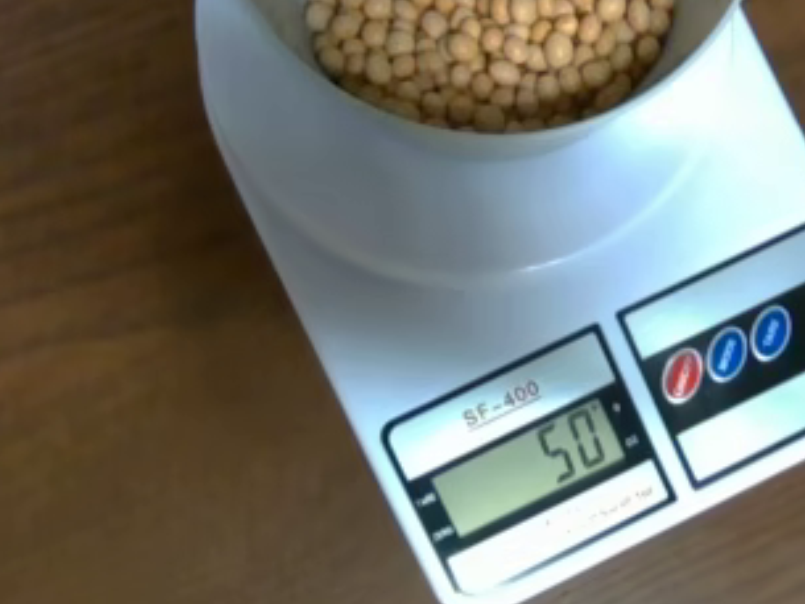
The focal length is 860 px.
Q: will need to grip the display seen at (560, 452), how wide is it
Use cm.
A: About 1.8 cm, judging by the image.
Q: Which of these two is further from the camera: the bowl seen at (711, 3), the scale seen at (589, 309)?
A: The scale, it's more distant.
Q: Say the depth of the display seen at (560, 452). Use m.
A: I'd say 0.240 m.
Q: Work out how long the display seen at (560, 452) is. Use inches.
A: About 2.0 in, I think.
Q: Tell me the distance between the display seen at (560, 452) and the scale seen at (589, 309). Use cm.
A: About 4.0 cm, straight-line.
